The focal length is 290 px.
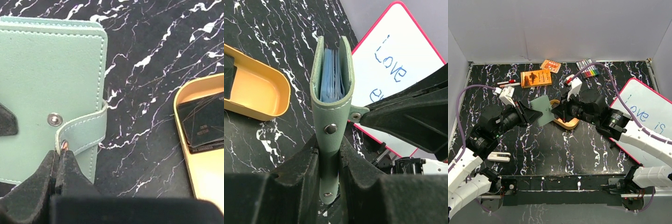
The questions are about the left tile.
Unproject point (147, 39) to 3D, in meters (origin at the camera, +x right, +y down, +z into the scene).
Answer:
(0.056, -0.118, 0.482)

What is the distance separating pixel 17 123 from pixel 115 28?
0.375 metres

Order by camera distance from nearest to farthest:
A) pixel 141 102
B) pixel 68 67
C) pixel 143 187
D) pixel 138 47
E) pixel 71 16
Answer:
pixel 68 67
pixel 143 187
pixel 141 102
pixel 138 47
pixel 71 16

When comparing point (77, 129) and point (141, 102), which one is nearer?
point (77, 129)

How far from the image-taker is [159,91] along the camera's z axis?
0.444 m

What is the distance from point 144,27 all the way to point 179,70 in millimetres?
101

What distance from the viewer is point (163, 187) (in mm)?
392

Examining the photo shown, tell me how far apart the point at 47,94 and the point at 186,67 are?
331mm

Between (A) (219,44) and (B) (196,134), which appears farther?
(A) (219,44)

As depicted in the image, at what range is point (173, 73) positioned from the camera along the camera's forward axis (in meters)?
0.450

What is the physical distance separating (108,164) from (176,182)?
3.82 inches

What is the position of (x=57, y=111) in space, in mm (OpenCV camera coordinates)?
(-31, 0, 160)

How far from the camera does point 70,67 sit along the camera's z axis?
0.151m

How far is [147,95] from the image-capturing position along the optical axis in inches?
17.53

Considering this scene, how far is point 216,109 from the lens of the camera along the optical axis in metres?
0.387

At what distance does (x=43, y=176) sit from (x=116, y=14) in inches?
18.00

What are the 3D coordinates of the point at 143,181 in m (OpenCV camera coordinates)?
(0.042, 0.096, 0.400)

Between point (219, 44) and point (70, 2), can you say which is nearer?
point (219, 44)

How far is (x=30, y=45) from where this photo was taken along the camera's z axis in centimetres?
14.7

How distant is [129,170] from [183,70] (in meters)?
0.170

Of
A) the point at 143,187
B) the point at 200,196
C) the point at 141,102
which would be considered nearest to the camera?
the point at 200,196

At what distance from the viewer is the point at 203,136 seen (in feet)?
1.236

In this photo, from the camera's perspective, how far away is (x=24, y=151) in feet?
0.562
